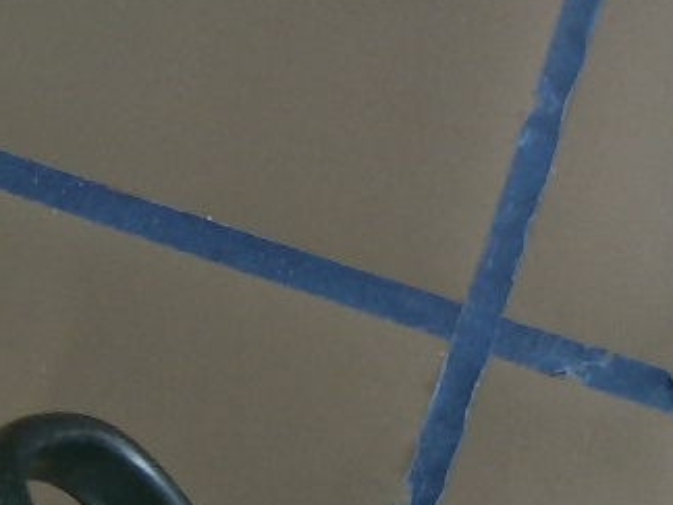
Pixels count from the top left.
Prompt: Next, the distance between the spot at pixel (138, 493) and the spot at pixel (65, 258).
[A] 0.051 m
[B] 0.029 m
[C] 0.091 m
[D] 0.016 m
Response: [C]

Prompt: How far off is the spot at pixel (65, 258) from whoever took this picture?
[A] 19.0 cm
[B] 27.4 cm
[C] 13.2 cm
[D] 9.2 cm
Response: [B]

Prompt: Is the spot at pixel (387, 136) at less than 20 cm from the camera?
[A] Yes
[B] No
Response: [B]

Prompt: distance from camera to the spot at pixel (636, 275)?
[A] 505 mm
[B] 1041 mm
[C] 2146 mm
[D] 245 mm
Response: [D]

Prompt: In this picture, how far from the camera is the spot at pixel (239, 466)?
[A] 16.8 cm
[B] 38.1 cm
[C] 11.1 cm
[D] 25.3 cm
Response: [D]

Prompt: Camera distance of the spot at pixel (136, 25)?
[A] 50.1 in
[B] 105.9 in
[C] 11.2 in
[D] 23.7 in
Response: [C]

